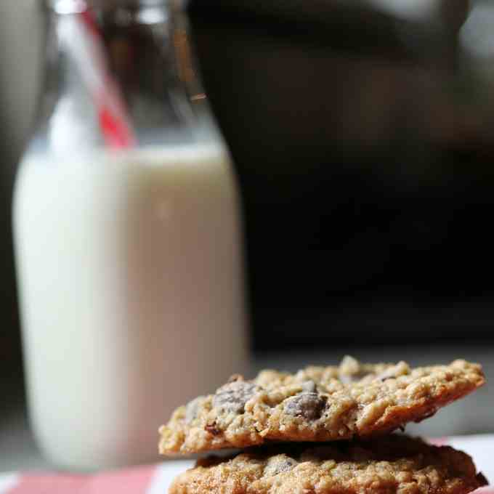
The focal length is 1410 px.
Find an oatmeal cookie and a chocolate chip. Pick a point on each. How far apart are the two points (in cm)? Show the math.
Oatmeal cookie: pixel (316, 405), depth ≈ 30.2 cm
Chocolate chip: pixel (234, 396), depth ≈ 31.3 cm
Difference in the image plane ≈ 1.8 cm
Depth difference = 31.3 − 30.2 = 1.1 cm
Total distance = √(difference in the image plane² + depth difference²) = √(1.8² + 1.1²) = 2.1 cm
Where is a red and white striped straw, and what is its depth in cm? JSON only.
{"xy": [101, 83], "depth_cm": 42.7}
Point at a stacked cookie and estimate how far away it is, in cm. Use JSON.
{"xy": [325, 432], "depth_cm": 30.0}
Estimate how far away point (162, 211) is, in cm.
42.5
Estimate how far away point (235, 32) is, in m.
0.577
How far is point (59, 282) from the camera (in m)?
0.427
